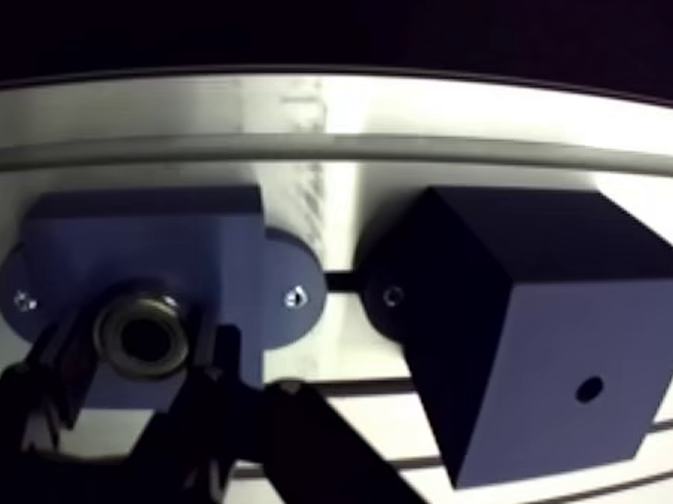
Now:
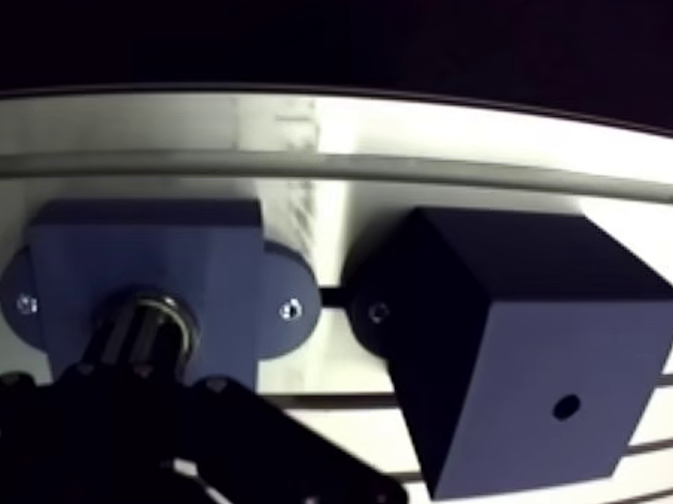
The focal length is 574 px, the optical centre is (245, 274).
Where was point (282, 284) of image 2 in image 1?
[285, 272]
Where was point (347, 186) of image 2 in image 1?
[358, 167]
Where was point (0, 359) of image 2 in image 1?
[1, 357]
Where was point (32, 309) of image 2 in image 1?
[29, 306]
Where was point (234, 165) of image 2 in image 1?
[239, 150]
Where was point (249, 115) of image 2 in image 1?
[253, 97]
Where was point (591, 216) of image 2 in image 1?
[607, 192]
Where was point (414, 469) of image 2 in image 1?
[434, 454]
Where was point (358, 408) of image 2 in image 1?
[373, 393]
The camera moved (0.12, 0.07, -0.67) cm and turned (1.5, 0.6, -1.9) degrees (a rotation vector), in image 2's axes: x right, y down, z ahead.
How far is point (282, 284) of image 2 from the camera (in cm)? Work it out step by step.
In image 1: (285, 272)
Lens distortion: small
With the camera's turn undone = (285, 272) rotated by (-1.5, -0.6, 1.9) degrees = (279, 288)
Parallax in y = 288 - 284 = 4 px, too small to triangulate
Depth by eye: about 19.9 cm
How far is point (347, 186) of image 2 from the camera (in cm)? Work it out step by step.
In image 1: (358, 167)
Lens distortion: small
With the camera's turn undone = (358, 167) rotated by (-1.5, -0.6, 1.9) degrees = (354, 186)
Parallax in x = 354 - 347 = 7 px, too small to triangulate
Depth by eye: about 19.2 cm
